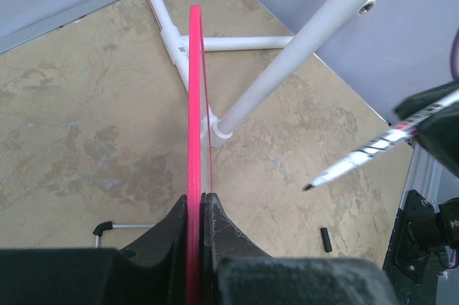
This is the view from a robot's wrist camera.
Prompt: How far is the fingertip position from the marker seen at <402, 131>? Roughly is fine. Reply in plain English.
Response: Around 0.13 metres to the marker seen at <402, 131>.

